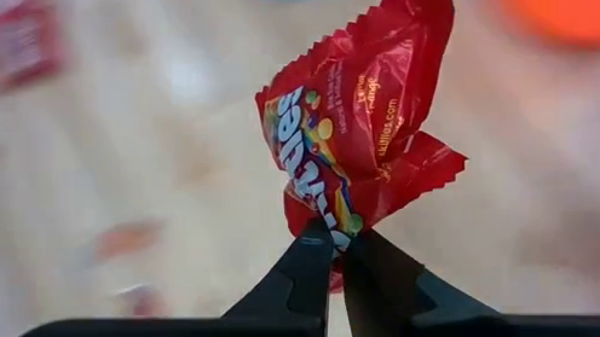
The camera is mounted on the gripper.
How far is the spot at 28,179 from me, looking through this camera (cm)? Approx. 34.6 cm.
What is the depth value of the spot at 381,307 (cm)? Approx. 7.0 cm.
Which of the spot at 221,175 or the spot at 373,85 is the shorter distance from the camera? The spot at 373,85.
